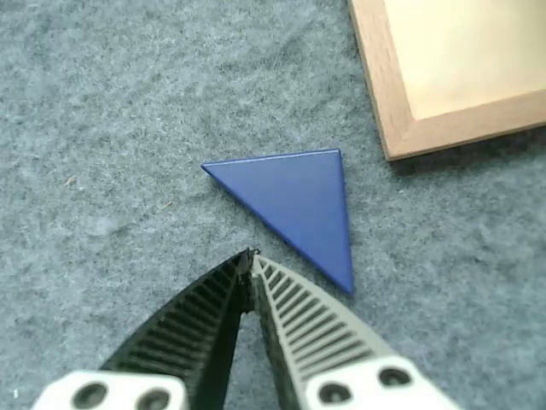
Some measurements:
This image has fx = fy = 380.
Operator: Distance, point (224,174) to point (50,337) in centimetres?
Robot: ~9.2 centimetres
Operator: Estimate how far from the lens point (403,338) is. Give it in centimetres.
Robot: ~12.2 centimetres
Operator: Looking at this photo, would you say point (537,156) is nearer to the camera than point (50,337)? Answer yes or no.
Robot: Yes
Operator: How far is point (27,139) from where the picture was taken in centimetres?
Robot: ~15.1 centimetres
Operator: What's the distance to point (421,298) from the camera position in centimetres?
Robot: ~12.2 centimetres
